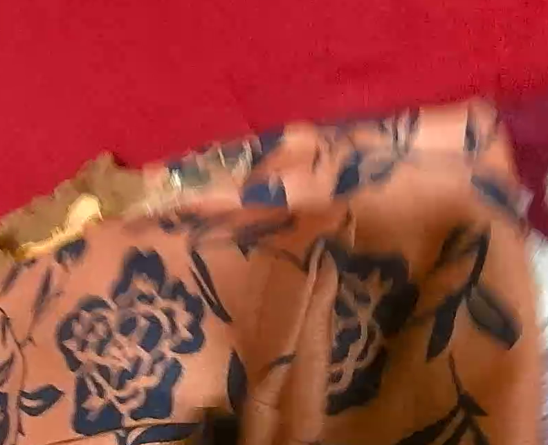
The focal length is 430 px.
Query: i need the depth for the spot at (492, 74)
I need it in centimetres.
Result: The camera is 19.4 centimetres from the spot at (492, 74).
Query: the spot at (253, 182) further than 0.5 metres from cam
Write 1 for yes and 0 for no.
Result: 0
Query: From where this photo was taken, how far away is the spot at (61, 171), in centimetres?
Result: About 25.9 centimetres from the camera.
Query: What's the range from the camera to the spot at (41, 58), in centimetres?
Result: Around 22.6 centimetres.
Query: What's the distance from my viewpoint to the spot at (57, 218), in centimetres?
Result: I'd estimate 27.2 centimetres.
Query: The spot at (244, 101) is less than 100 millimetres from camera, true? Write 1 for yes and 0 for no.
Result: 0
